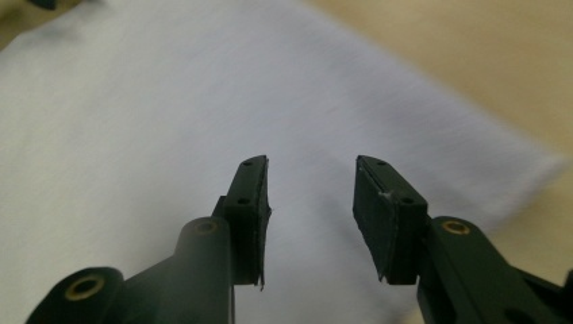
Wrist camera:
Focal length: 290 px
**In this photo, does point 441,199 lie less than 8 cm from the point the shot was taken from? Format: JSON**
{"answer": false}

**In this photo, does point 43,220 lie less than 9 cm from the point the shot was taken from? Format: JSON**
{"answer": false}

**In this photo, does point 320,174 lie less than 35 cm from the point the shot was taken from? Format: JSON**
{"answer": true}

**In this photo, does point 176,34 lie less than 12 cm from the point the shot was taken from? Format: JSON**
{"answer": false}

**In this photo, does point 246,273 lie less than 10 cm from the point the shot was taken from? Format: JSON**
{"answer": true}

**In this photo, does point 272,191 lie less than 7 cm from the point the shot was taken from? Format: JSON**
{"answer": false}

